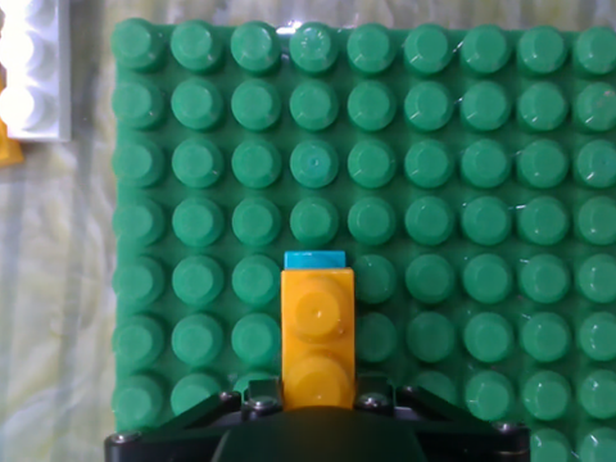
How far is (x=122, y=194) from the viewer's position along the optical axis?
32.0 cm

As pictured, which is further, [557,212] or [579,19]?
[579,19]

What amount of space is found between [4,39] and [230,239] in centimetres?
17.7

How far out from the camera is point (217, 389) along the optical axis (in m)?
0.311

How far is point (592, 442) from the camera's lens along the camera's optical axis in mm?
308

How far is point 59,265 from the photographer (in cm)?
37.3

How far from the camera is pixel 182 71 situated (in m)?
0.319

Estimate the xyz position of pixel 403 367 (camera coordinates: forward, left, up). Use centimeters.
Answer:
(31.3, -5.2, -7.4)

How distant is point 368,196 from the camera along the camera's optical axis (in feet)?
1.030

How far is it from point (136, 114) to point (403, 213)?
152mm

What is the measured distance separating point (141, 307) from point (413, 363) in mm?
150

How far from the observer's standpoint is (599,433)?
1.012 feet

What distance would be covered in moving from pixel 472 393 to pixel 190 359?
152 mm

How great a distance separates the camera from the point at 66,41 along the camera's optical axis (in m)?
0.368

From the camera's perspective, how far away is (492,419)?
0.308 meters

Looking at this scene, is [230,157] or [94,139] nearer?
[230,157]

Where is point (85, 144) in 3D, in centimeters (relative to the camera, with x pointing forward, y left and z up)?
(37.5, 14.1, 5.5)

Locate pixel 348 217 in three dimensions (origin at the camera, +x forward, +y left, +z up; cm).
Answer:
(31.2, -2.2, 0.7)

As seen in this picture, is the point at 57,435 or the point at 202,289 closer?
the point at 202,289

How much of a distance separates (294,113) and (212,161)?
51 millimetres

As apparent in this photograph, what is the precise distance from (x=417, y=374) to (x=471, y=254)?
7.1cm
